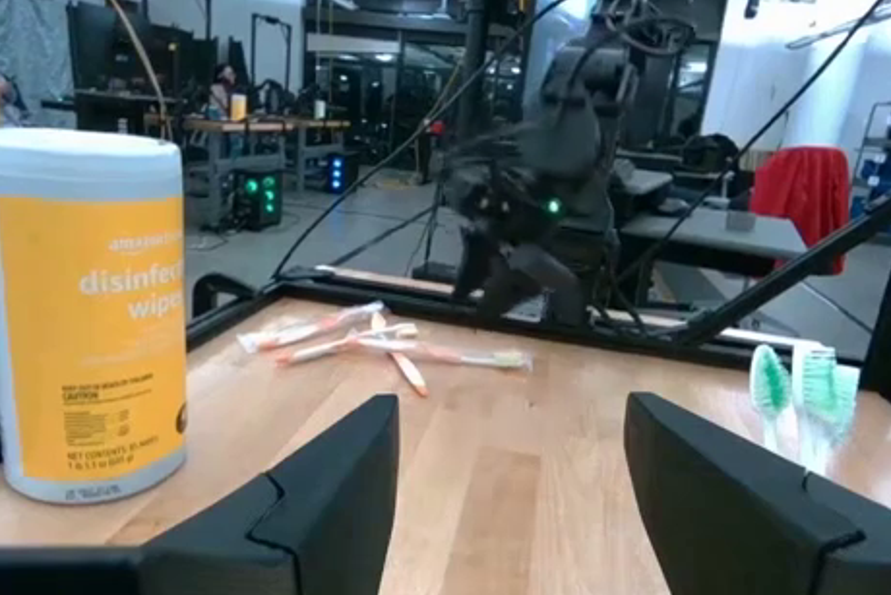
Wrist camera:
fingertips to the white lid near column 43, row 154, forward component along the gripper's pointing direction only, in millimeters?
225 mm
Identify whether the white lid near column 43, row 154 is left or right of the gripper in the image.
left
